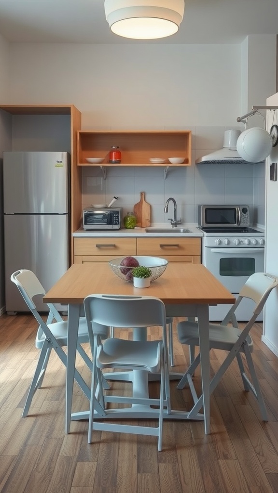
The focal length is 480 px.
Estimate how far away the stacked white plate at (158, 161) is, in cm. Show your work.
Edges: (149, 160), (166, 160)
Physical size ≈ 17.3 cm
Size in the image = 166 - 149 = 17 px
Distance from the camera = focal length · physical size / size in the image = 480 · 17.3 / 17 = 488.5 cm
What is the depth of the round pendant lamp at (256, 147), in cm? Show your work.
Edges: (236, 145), (272, 145)
Physical size ≈ 26.1 cm
Size in the image = 272 - 236 = 36 px
Distance from the camera = focal length · physical size / size in the image = 480 · 26.1 / 36 = 348.0 cm
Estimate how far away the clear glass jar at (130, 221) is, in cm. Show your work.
Edges: (130, 212), (130, 229)
Physical size ≈ 17.8 cm
Size in the image = 229 - 212 = 17 px
Distance from the camera = focal length · physical size / size in the image = 480 · 17.8 / 17 = 502.6 cm
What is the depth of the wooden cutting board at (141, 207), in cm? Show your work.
Edges: (142, 191), (142, 227)
Physical size ≈ 39.3 cm
Size in the image = 227 - 191 = 36 px
Distance from the camera = focal length · physical size / size in the image = 480 · 39.3 / 36 = 524.0 cm
